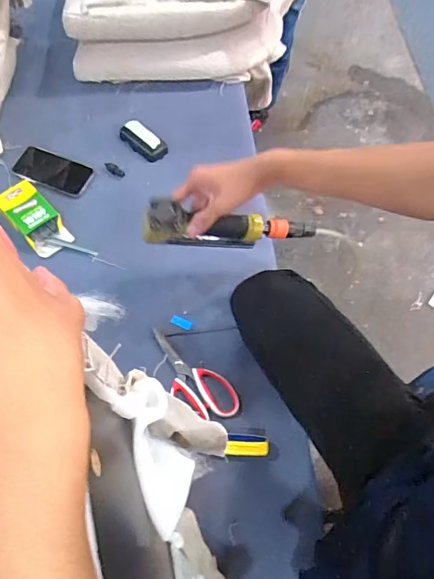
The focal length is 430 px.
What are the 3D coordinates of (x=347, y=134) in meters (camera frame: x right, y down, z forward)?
(0.544, -0.644, 2.137)

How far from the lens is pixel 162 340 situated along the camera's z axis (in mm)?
715

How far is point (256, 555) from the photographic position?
55.3 centimetres

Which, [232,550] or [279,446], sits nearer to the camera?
[232,550]

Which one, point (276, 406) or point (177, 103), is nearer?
point (276, 406)

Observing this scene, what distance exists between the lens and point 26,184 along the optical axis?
2.710 feet

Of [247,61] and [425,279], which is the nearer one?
[247,61]

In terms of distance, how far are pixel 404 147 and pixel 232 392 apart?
389 millimetres

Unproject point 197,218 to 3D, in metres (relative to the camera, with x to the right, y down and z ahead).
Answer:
(-0.034, -0.084, 0.591)

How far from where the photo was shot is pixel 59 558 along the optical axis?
12.4 centimetres

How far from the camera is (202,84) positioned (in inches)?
40.63

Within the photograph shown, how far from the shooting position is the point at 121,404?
45.1 centimetres

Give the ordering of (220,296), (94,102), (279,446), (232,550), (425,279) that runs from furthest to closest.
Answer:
(425,279), (94,102), (220,296), (279,446), (232,550)

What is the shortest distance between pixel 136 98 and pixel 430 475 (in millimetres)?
899

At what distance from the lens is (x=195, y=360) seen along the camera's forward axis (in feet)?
2.287

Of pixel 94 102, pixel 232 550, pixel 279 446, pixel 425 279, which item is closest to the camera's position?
pixel 232 550

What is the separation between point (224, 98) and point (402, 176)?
0.656 metres

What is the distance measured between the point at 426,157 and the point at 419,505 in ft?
1.131

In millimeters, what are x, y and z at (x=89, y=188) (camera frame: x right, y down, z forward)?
(-263, -189, 869)

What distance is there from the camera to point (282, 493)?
601 mm

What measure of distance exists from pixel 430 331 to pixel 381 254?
0.331 m

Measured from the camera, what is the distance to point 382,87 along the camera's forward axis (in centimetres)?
220.3

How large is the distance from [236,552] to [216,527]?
0.041m
